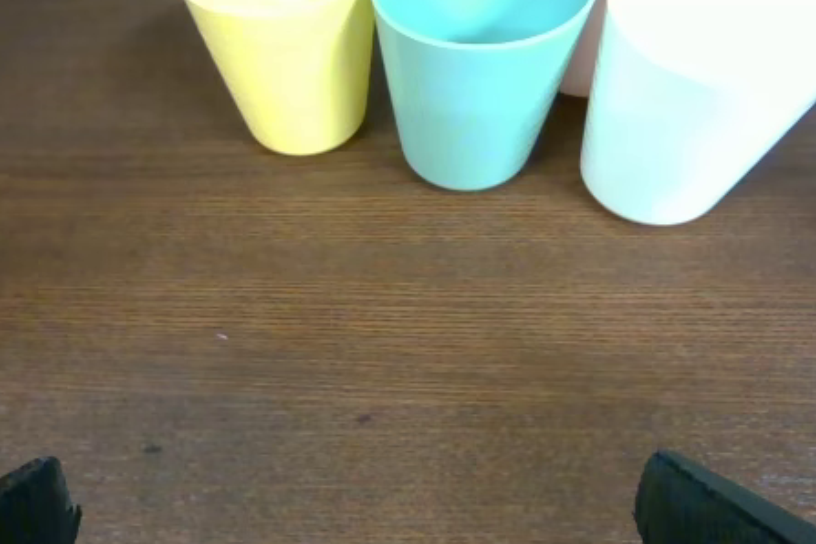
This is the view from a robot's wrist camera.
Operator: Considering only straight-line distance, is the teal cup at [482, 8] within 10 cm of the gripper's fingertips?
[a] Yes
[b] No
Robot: b
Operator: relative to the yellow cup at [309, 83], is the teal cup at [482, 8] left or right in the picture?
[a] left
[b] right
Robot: b
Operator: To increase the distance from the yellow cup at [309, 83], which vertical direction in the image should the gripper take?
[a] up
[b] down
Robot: b
